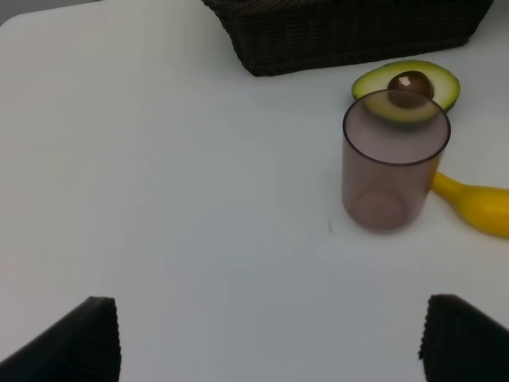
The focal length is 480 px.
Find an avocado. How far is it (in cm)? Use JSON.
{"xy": [425, 79], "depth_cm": 41.3}
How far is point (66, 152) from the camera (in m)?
0.437
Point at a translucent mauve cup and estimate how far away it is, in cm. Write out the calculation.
Position in the image: (394, 145)
Edge pixels: (361, 223), (410, 92)
Apparent span = sqrt((410 - 361)^2 + (223 - 92)^2) = 140 px
Actual span ≈ 10.2 cm
Depth = focal length * actual span / apparent span = 480 * 10.2 / 140 = 35.0 cm
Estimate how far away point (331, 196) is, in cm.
39.4
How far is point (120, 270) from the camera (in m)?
0.365
